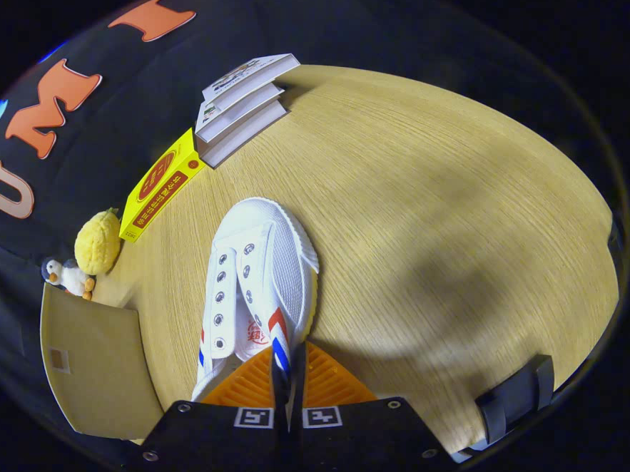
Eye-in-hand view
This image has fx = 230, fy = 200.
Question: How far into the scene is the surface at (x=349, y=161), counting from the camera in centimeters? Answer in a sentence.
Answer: The camera is 21.6 cm from the surface at (x=349, y=161).

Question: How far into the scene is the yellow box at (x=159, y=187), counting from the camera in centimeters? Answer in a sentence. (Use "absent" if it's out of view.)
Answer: The yellow box at (x=159, y=187) sits about 34.7 cm away.

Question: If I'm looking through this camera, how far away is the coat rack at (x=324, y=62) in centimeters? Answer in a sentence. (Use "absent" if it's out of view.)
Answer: absent

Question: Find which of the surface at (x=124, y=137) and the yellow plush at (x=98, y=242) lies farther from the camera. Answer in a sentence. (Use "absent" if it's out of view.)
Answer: The surface at (x=124, y=137) is the more distant one.

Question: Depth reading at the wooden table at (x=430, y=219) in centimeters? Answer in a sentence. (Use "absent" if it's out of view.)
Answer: The camera is 15.5 cm from the wooden table at (x=430, y=219).

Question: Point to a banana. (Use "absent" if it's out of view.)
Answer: absent

